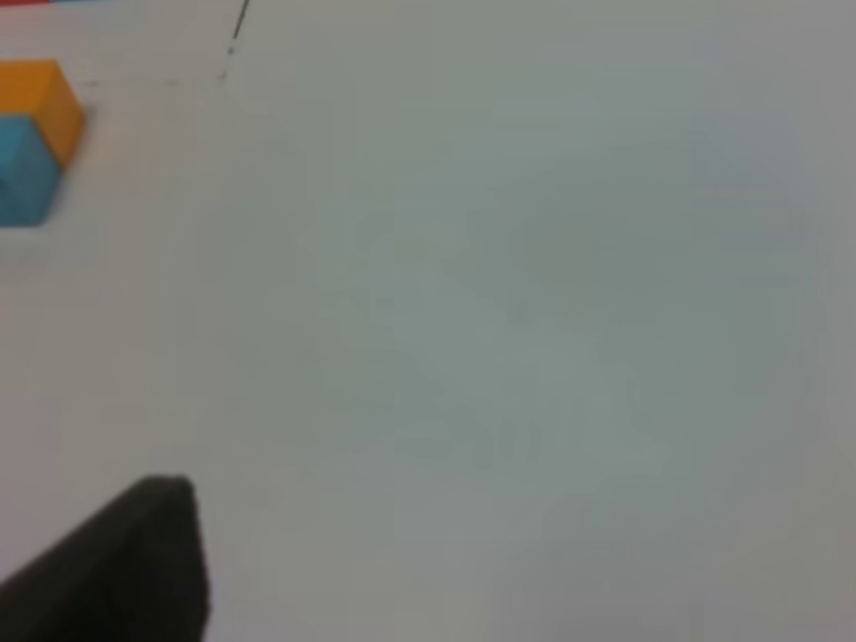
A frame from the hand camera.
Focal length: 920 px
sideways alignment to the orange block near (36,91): left by 20.1 cm
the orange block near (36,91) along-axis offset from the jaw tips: 30.9 cm
